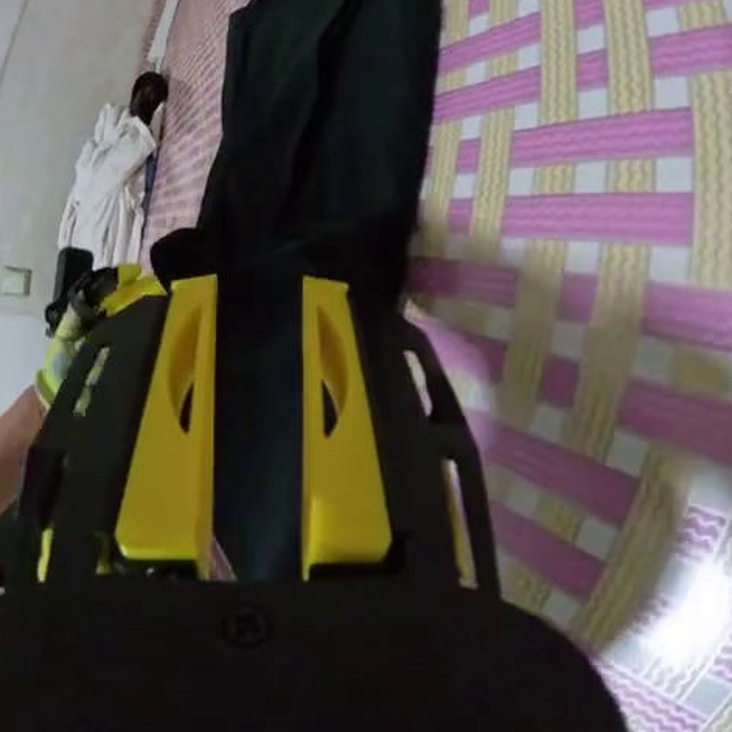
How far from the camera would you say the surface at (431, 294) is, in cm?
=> ~14.4cm
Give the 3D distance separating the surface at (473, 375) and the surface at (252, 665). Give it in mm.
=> ~102mm
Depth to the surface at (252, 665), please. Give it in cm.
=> ~4.5cm
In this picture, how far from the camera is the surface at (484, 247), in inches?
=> ~5.1in
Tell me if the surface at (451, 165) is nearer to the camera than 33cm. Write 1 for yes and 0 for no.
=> 1
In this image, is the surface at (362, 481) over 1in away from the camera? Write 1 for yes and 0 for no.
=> 1
